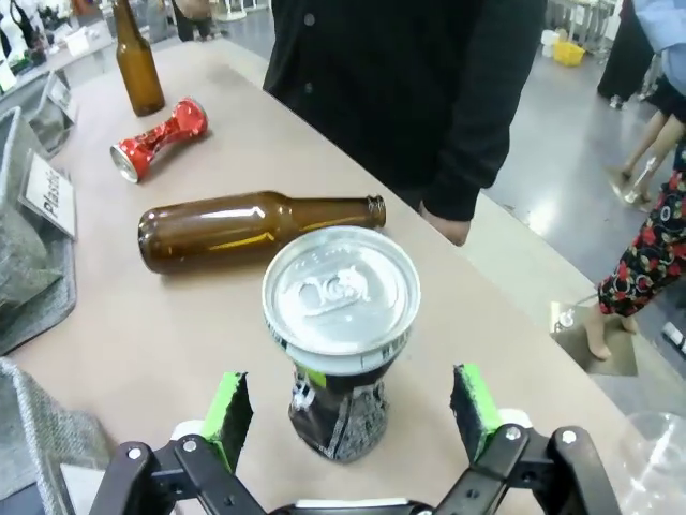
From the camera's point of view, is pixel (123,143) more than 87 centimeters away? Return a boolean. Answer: False
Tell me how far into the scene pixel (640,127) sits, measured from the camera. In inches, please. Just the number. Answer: 93.8
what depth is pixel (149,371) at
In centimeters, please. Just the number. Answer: 24.8
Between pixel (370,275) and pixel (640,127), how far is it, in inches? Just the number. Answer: 138.5
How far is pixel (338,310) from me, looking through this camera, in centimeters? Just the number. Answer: 12.9
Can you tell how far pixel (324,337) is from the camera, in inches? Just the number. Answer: 4.8
